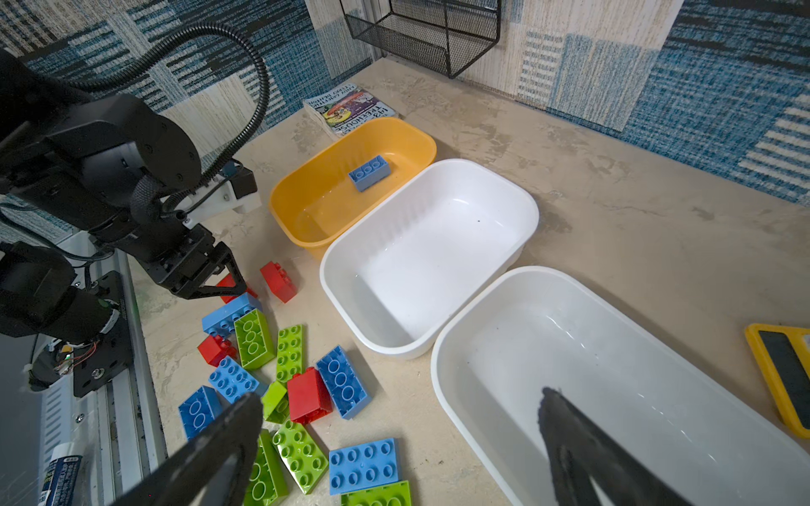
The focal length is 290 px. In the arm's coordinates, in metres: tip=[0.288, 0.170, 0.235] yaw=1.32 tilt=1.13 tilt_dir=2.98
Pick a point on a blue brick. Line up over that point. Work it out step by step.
Blue brick: at (347, 391)
Where the gripper would land: (438, 458)
Error right in the image ≈ -0.090 m
Error up in the image ≈ 0.056 m
Image right, in the arm's axes = (cos(yaw), sin(yaw)) = (cos(1.32), sin(1.32)) = (0.248, 0.969)
Image up, in the arm's axes = (-sin(yaw), cos(yaw)) = (-0.969, 0.248)
Move = error right · image right + error up · image up = -0.090 · (0.248, 0.969) + 0.056 · (-0.969, 0.248) = (-0.077, -0.073) m
New position = tip + move = (0.288, 0.170) + (-0.077, -0.073) = (0.211, 0.097) m
Distance to move = √((-0.077)² + (-0.073)²) = 0.106 m
Lined up before the move (within 0.02 m)? 0.106 ≥ 0.02, so no
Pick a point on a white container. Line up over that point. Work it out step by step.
White container: at (445, 234)
Where the gripper would land: (438, 458)
Error right in the image ≈ 0.031 m
Error up in the image ≈ 0.241 m
Image right, in the arm's axes = (cos(yaw), sin(yaw)) = (cos(1.32), sin(1.32)) = (0.248, 0.969)
Image up, in the arm's axes = (-sin(yaw), cos(yaw)) = (-0.969, 0.248)
Move = error right · image right + error up · image up = 0.031 · (0.248, 0.969) + 0.241 · (-0.969, 0.248) = (-0.226, 0.090) m
New position = tip + move = (0.288, 0.170) + (-0.226, 0.090) = (0.062, 0.260) m
Distance to move = √((-0.226)² + 0.090²) = 0.243 m
Lined up before the move (within 0.02 m)? 0.243 ≥ 0.02, so no
